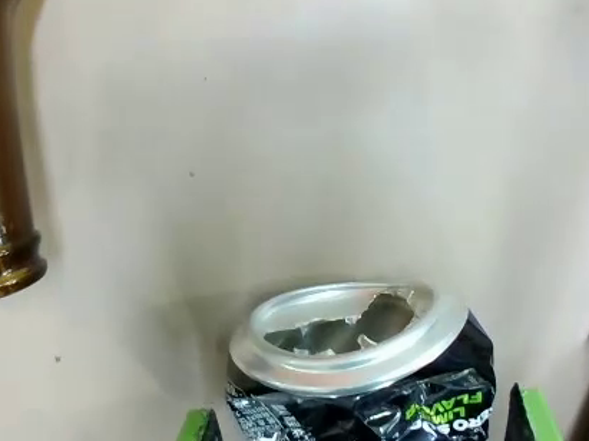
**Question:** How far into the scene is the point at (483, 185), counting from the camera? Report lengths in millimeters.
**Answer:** 148 mm

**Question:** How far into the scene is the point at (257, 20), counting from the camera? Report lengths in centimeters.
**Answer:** 13.7 cm

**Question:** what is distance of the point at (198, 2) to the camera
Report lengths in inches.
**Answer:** 5.3 in

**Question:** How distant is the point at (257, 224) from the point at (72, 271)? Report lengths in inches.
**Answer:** 2.3 in

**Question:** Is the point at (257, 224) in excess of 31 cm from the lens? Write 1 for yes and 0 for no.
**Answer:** 0

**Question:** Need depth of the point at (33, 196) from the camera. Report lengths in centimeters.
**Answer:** 14.4 cm

